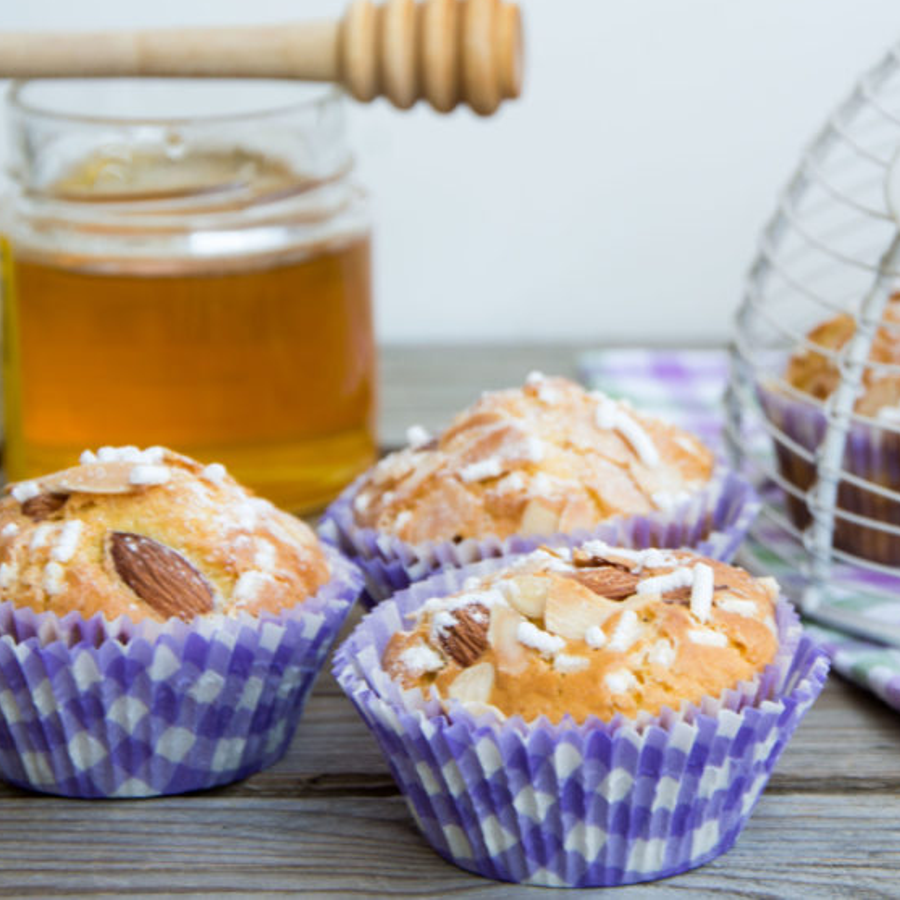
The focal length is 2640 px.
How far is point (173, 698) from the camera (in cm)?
39.9
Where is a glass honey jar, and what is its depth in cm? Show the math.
Location: (186, 281)
Edges: (70, 81), (315, 508)
Apparent span = sqrt((315 - 70)^2 + (508 - 81)^2) = 492 px
Actual span: about 9.3 cm
Distance from the camera = focal length * actual span / apparent span = 2640 * 9.3 / 492 = 49.9 cm
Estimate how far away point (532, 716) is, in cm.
37.7
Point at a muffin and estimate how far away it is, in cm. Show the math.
Location: (582, 706)
Edges: (364, 716), (815, 697)
Apparent span = sqrt((815 - 364)^2 + (716 - 697)^2) = 451 px
Actual span: about 6.6 cm
Distance from the camera = focal length * actual span / apparent span = 2640 * 6.6 / 451 = 38.6 cm
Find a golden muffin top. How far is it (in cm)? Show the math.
Location: (590, 635)
Edges: (386, 651), (774, 616)
Apparent span = sqrt((774 - 386)^2 + (651 - 616)^2) = 390 px
Actual span: about 5.7 cm
Distance from the camera = focal length * actual span / apparent span = 2640 * 5.7 / 390 = 38.6 cm
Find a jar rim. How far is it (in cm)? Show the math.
Location: (173, 91)
Edges: (8, 100), (341, 97)
Apparent span = sqrt((341 - 8)^2 + (100 - 97)^2) = 333 px
Actual span: about 6.4 cm
Distance from the camera = focal length * actual span / apparent span = 2640 * 6.4 / 333 = 50.7 cm
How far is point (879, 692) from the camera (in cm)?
43.5
